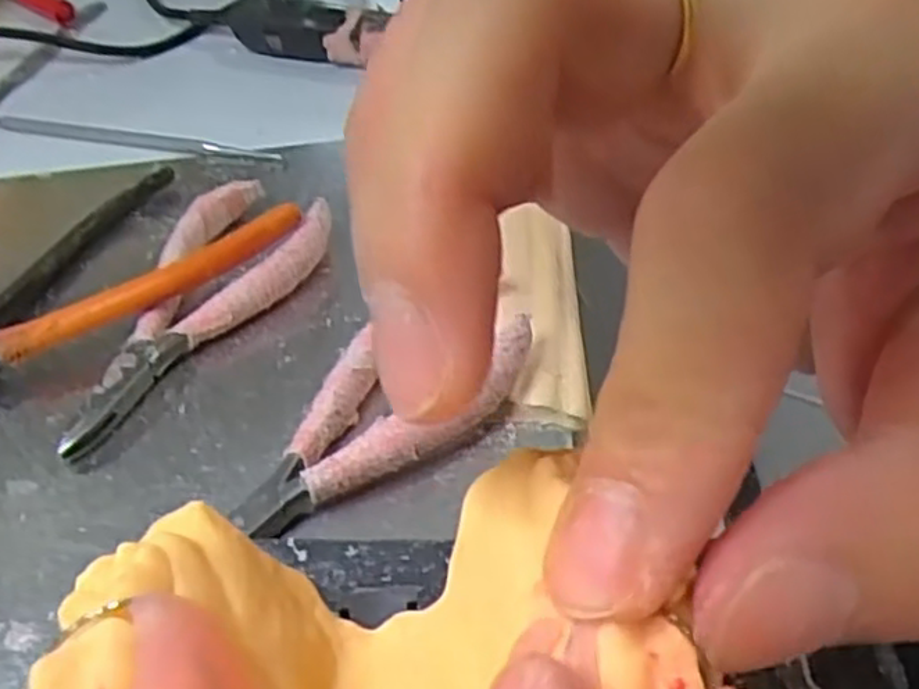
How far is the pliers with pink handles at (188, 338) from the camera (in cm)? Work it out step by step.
Opposite edges: (60, 440), (330, 223)
Actual span ≈ 11.8 cm
Span in the image = √((330 - 60)² + (440 - 223)²) = 346 px
Focal length ≈ 880 px
Depth = focal length · actual span / span in the image = 880 · 11.8 / 346 = 30.0 cm
